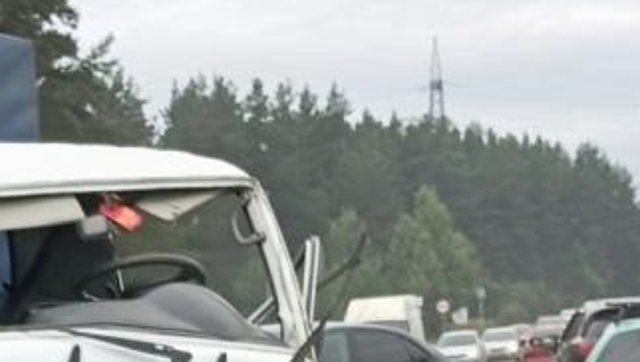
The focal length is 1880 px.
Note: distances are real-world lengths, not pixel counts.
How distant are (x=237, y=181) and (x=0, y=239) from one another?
961mm

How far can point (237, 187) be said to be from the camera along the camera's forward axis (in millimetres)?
7348

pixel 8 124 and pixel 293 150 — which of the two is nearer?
pixel 8 124

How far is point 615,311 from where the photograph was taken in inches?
977

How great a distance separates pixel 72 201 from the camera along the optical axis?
669cm

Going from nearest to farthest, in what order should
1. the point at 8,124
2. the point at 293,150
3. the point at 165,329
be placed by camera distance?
the point at 165,329
the point at 8,124
the point at 293,150

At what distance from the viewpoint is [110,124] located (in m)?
24.6

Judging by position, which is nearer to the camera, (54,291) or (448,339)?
(54,291)

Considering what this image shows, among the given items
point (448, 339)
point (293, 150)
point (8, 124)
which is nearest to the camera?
point (8, 124)

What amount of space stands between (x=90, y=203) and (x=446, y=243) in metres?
67.4

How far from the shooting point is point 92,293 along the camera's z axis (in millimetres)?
7052

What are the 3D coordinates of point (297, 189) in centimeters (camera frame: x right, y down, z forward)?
(-40, 16, 3291)

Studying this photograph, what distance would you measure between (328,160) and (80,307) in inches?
1453

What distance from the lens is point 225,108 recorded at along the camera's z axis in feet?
113

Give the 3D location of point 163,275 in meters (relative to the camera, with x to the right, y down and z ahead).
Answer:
(-0.62, 0.37, 7.43)

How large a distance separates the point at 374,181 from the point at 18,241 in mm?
52058

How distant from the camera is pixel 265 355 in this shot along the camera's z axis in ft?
21.4

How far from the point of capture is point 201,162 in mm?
7406

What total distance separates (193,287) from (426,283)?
205ft

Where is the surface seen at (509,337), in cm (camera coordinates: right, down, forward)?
(703, 581, 7048)

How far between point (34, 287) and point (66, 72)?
23.2m

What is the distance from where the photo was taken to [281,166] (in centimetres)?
3843
